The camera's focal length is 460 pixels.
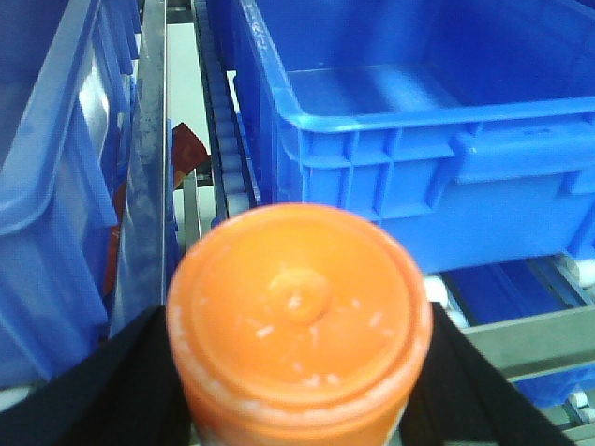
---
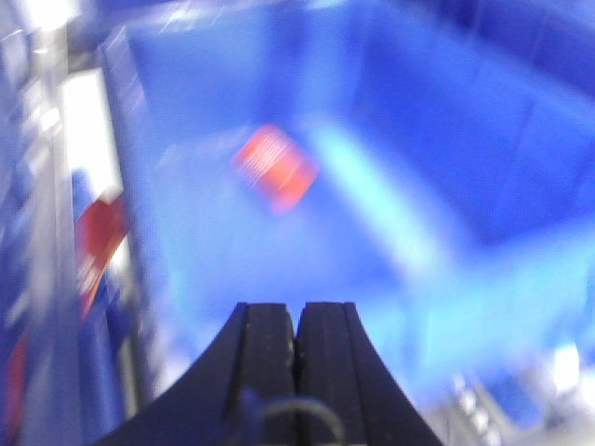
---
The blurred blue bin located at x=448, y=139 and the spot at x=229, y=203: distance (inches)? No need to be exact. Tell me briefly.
About 9 inches, straight-line.
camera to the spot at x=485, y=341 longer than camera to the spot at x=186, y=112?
no
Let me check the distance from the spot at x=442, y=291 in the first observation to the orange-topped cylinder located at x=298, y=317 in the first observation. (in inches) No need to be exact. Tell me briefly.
Looks like 13 inches.
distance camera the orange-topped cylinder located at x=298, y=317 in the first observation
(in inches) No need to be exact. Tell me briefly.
The depth is 3 inches.
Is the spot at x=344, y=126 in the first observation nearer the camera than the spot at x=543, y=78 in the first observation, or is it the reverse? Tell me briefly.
The spot at x=344, y=126 in the first observation is nearer the lens.
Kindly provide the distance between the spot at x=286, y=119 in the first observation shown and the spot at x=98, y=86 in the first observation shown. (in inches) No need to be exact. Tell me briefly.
Around 10 inches, point to point.
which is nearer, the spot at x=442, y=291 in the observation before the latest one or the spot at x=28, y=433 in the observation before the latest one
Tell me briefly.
The closer one is the spot at x=28, y=433 in the observation before the latest one.
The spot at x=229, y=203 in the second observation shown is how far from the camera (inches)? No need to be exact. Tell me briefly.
Close to 19 inches.
